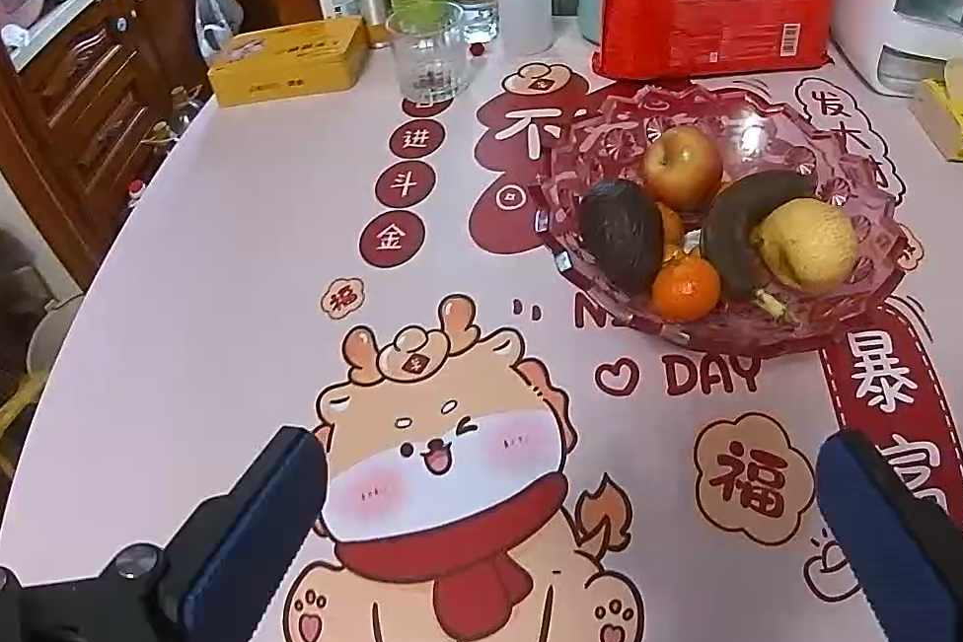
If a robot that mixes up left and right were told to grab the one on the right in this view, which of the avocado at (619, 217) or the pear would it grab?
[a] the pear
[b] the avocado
[b] the avocado
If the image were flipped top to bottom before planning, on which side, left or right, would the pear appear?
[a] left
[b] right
[b] right
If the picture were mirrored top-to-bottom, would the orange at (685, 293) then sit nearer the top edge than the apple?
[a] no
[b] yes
[b] yes
